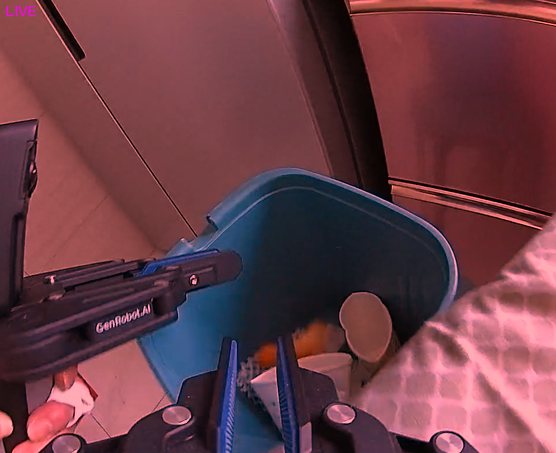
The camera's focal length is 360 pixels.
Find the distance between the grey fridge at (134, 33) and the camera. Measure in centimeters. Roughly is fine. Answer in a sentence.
From where the picture was taken, the grey fridge at (134, 33) is about 49 centimetres away.

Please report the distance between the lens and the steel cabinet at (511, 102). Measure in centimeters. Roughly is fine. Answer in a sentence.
Looking through the camera, the steel cabinet at (511, 102) is about 36 centimetres away.

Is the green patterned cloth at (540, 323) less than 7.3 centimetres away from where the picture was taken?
no

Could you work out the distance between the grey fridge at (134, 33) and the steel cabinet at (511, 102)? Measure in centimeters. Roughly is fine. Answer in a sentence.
As the crow flies, the grey fridge at (134, 33) to the steel cabinet at (511, 102) is 56 centimetres.

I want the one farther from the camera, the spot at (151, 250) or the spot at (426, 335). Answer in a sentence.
For the spot at (151, 250) versus the spot at (426, 335), the deeper object is the spot at (151, 250).

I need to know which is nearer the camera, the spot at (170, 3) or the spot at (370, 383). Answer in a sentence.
Of the spot at (170, 3) and the spot at (370, 383), the lower depth value goes to the spot at (370, 383).

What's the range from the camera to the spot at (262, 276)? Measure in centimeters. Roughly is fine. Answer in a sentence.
From where the picture was taken, the spot at (262, 276) is about 34 centimetres away.

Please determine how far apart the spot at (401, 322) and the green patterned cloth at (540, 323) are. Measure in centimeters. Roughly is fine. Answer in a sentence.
A string stretched from the spot at (401, 322) to the green patterned cloth at (540, 323) would measure 20 centimetres.

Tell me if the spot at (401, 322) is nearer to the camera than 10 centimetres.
no

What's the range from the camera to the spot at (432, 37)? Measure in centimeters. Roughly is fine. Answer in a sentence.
From the lens, the spot at (432, 37) is about 37 centimetres away.

